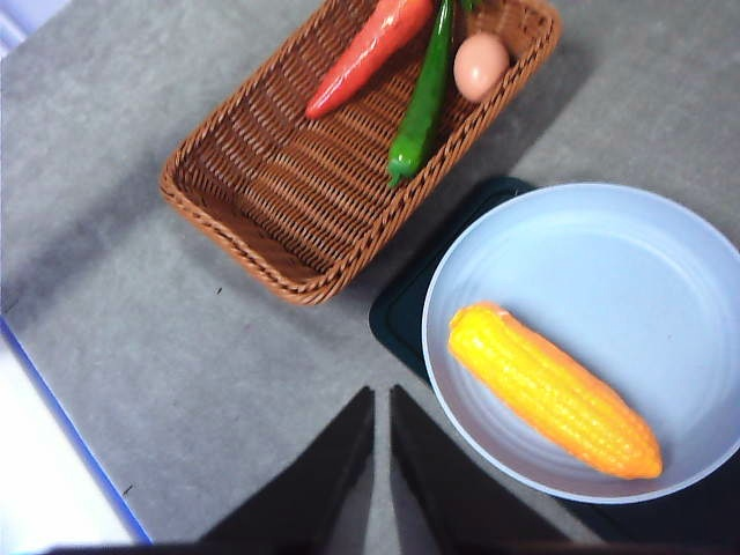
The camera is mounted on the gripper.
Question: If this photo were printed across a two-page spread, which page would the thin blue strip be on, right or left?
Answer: left

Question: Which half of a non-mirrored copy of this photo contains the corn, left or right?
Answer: right

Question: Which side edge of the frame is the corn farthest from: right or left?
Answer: left

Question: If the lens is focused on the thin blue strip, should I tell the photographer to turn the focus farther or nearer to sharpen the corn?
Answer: nearer

